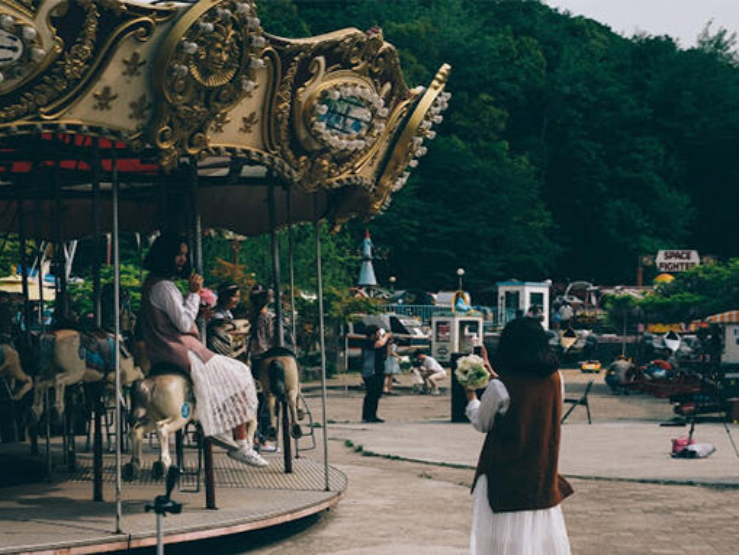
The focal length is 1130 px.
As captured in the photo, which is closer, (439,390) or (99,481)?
(99,481)

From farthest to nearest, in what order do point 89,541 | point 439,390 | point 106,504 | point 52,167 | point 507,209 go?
point 507,209, point 439,390, point 52,167, point 106,504, point 89,541

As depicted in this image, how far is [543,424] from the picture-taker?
22.9 feet

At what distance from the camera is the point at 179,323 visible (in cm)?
958

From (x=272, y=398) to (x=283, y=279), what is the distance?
76.7ft

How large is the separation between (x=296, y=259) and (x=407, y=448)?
64.8 feet

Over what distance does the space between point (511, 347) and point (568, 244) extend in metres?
66.2

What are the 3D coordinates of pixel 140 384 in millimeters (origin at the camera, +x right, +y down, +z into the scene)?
(-1947, 906, 9595)

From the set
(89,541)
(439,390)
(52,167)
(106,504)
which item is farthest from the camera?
(439,390)

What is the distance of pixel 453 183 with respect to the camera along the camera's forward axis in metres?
65.1

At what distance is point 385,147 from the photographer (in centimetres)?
1234

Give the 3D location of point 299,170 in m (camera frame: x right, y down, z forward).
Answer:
(-0.70, -1.07, 11.31)

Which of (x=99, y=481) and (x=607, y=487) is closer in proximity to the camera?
(x=99, y=481)

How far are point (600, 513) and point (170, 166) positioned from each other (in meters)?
5.77

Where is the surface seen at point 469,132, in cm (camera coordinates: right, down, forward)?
(607, -876, 6876)

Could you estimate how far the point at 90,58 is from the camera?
905cm

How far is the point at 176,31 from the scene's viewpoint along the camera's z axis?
9.22 m

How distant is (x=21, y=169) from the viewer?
1510 centimetres

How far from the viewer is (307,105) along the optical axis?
1085 cm

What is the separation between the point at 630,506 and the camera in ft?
40.6

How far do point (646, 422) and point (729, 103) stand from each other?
2362 inches

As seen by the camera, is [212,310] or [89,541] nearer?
[89,541]

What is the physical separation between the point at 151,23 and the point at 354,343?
103ft
